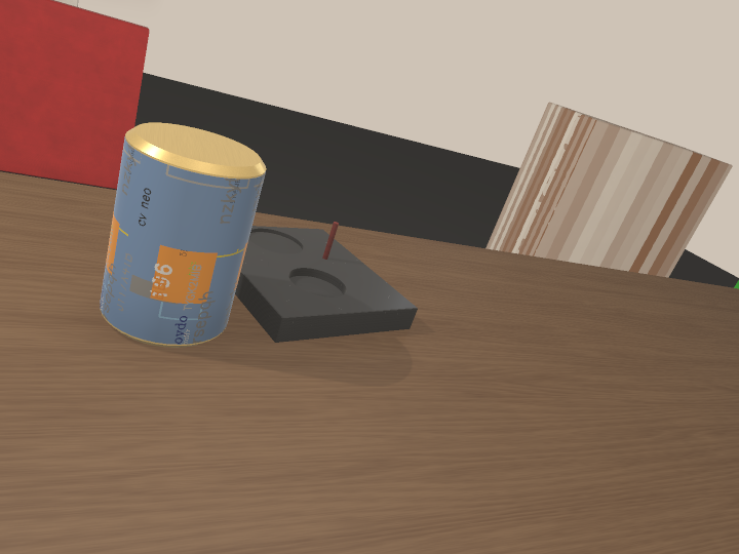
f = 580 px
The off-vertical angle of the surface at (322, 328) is 0°.
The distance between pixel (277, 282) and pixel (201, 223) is 11.2 cm.
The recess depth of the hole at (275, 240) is 0.3 cm.
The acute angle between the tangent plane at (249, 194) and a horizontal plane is 90°.
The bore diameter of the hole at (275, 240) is 4.7 cm.
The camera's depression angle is 22°.
